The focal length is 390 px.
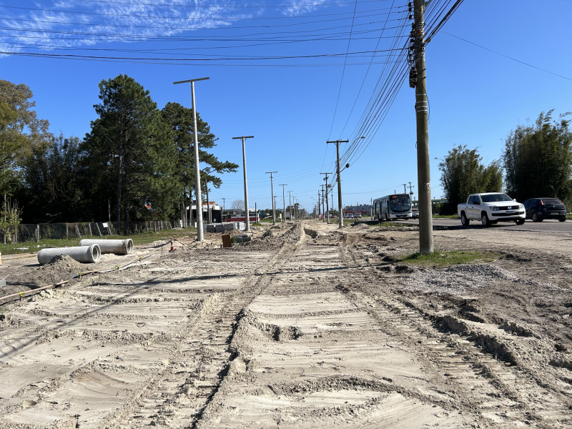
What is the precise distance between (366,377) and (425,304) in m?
3.07

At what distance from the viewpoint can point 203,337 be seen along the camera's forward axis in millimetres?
5516

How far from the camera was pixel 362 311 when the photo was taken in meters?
6.48

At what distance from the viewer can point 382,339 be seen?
5027 millimetres

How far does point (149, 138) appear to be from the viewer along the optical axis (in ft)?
132

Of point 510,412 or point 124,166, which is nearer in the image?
point 510,412

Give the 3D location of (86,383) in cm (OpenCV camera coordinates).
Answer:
(-212, 180, 414)

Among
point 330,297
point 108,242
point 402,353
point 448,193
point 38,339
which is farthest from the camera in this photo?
point 448,193

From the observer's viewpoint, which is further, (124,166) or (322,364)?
(124,166)

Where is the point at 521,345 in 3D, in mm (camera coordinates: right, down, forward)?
(2653, 1478, 4375)

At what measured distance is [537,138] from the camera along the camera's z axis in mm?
40062

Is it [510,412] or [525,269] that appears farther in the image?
[525,269]

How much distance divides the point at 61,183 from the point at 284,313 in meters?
43.8

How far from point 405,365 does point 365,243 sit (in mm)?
15543

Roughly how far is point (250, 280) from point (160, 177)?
108 ft

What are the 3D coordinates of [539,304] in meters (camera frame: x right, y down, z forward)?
(3.86, 1.38, 5.92)

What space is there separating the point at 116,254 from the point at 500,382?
701 inches

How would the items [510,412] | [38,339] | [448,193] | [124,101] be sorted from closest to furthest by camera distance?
[510,412] < [38,339] < [124,101] < [448,193]

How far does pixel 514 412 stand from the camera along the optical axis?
3.16m

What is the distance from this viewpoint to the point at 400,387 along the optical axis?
3705 millimetres

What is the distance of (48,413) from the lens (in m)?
3.55

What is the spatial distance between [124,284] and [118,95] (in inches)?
1325

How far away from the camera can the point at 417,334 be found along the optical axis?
16.9ft
